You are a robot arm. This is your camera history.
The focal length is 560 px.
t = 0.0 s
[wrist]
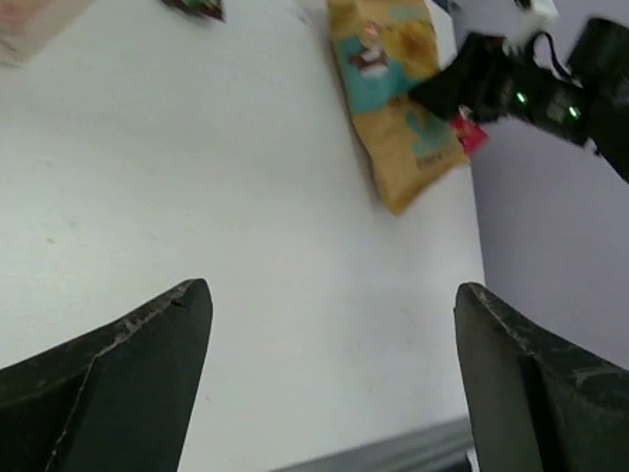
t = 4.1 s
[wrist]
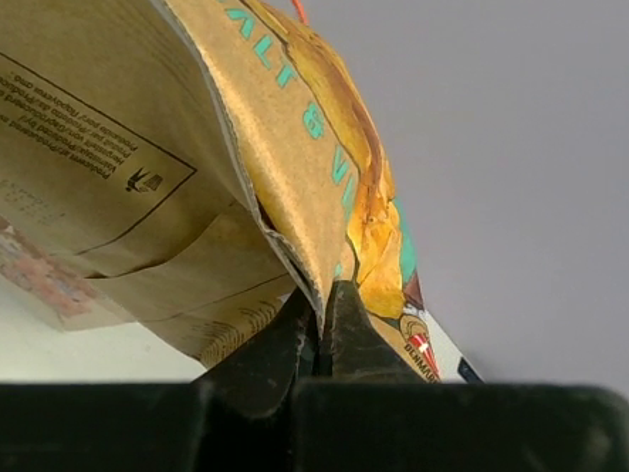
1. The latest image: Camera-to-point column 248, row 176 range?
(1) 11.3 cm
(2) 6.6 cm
1
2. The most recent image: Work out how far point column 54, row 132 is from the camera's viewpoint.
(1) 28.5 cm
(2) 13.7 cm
2
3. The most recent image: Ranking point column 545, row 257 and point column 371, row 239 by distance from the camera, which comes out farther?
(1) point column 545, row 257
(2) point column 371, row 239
1
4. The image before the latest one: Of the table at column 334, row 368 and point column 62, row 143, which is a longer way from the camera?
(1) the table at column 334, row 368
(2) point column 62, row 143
1
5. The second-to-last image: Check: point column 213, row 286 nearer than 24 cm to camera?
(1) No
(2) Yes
1
